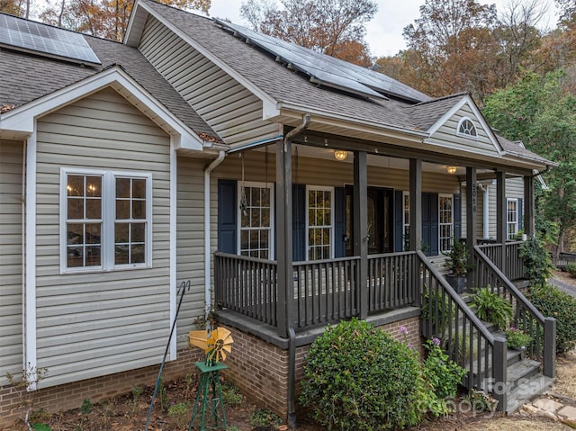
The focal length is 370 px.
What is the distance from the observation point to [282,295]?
4.61 meters

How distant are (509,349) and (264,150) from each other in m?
5.24

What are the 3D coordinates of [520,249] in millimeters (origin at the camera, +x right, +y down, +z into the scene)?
(5430, 798, 8688)

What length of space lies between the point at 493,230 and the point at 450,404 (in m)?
9.21

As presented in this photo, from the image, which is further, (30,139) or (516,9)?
(516,9)

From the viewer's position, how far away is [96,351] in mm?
4602

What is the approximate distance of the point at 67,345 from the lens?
442 cm

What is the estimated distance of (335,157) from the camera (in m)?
7.05

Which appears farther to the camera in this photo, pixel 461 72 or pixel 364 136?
pixel 461 72

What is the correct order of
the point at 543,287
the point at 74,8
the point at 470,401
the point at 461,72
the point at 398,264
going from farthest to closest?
the point at 461,72, the point at 74,8, the point at 543,287, the point at 398,264, the point at 470,401

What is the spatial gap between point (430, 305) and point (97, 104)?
213 inches

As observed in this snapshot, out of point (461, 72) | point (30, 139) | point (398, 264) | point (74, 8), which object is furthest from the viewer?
point (461, 72)

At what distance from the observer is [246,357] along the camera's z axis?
5137mm

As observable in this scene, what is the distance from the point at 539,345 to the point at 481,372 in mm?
1937

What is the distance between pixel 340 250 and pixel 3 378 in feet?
19.3

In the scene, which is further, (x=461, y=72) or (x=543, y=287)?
(x=461, y=72)

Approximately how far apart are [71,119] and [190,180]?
1.74 meters

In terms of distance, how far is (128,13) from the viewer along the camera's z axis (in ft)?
47.6

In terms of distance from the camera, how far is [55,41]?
621cm

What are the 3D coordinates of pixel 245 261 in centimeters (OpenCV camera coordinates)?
(-61, 65, 531)

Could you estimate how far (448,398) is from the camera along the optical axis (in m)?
5.02

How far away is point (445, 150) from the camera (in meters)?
6.54

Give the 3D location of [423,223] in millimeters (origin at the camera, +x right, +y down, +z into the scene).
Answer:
(3585, 214, 9852)
